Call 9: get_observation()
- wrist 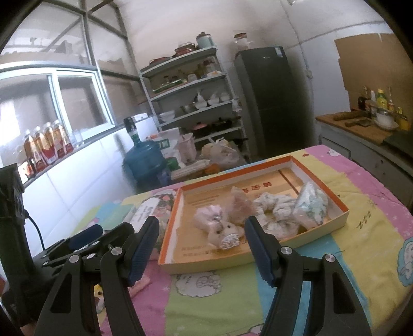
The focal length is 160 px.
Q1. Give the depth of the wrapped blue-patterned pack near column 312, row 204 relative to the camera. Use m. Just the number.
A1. 0.193

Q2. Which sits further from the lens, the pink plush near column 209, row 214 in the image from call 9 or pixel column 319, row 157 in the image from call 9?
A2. pixel column 319, row 157 in the image from call 9

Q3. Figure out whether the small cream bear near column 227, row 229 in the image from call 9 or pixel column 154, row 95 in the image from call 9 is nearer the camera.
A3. small cream bear near column 227, row 229 in the image from call 9

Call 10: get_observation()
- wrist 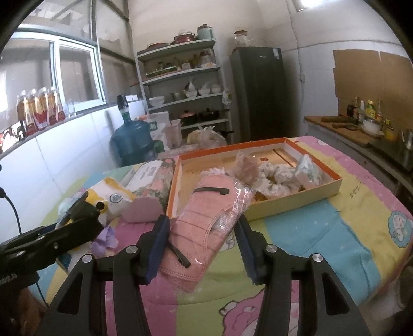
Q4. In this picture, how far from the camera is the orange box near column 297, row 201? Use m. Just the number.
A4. 0.208

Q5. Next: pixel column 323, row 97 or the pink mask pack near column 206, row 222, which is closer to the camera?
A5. pink mask pack near column 206, row 222

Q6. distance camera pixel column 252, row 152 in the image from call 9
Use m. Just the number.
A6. 2.262

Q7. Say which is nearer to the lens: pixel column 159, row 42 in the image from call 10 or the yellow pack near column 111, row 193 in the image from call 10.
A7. yellow pack near column 111, row 193 in the image from call 10

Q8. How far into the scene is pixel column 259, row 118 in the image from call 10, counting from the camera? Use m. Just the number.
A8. 1.736

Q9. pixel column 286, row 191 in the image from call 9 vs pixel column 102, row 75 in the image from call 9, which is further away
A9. pixel column 102, row 75 in the image from call 9

